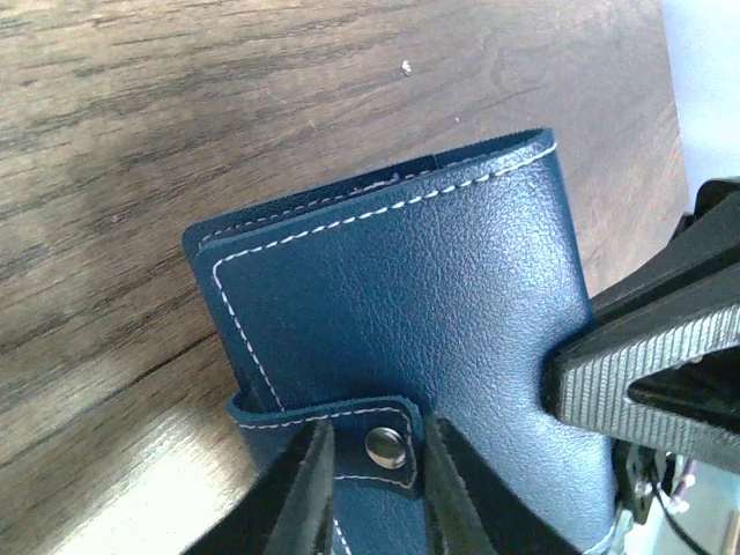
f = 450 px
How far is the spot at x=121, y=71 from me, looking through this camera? 4.2 inches.
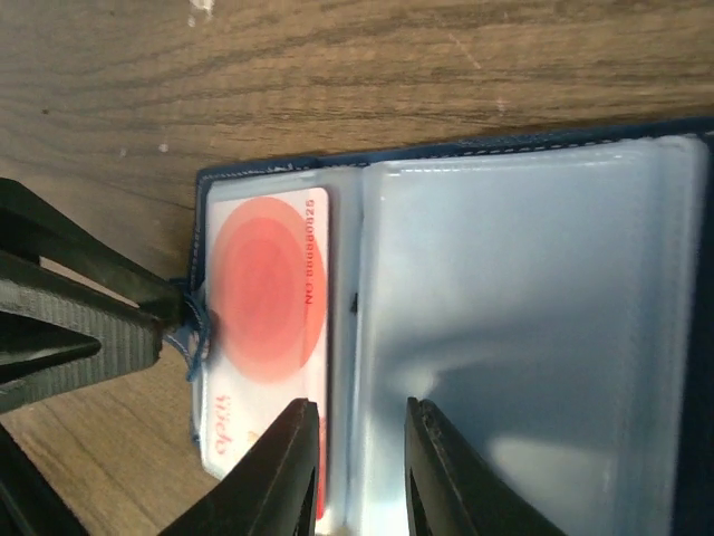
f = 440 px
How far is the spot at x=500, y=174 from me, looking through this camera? 3.4 inches.
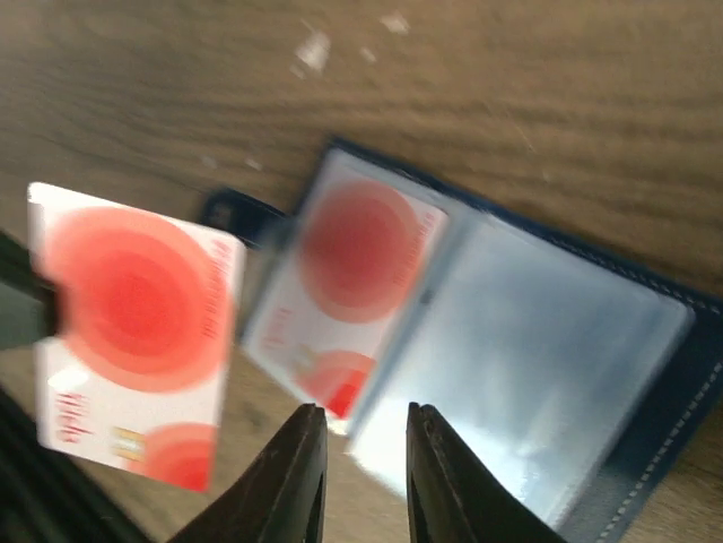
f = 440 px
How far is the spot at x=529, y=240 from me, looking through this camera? 5.3 inches.
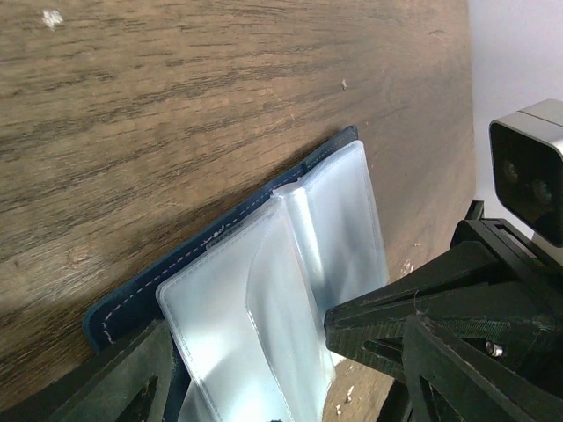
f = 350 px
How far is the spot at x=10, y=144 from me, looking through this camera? 2.9 inches.
